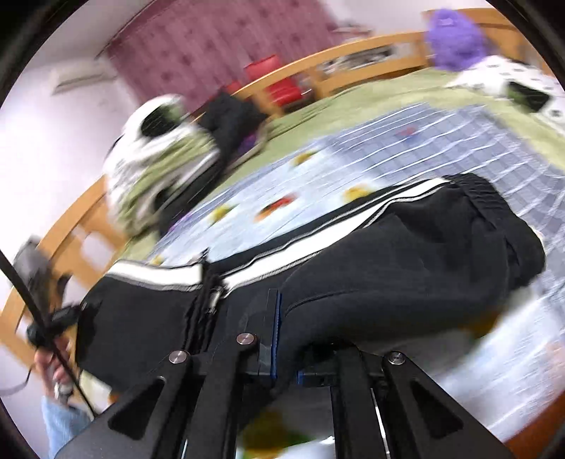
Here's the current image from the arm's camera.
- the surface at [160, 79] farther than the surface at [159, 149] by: 1.012 m
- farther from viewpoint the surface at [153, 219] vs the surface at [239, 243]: the surface at [153, 219]
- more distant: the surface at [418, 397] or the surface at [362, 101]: the surface at [362, 101]
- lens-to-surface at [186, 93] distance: 1.792 m
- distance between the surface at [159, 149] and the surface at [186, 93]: 1.857 m
